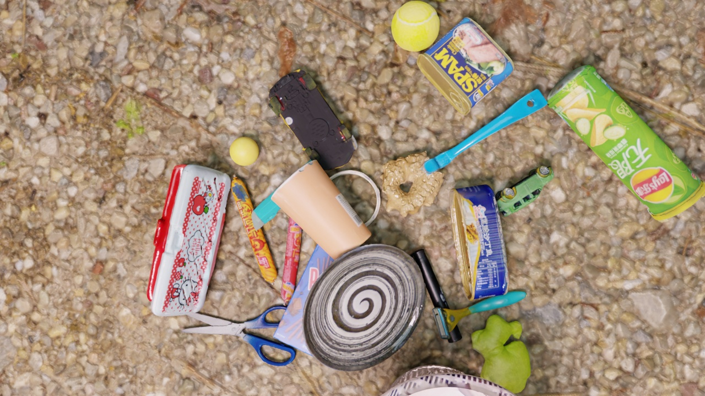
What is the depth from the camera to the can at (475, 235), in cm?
66.0
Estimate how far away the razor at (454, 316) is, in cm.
67.3
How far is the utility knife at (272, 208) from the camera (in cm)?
70.5
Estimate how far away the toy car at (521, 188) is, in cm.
67.3
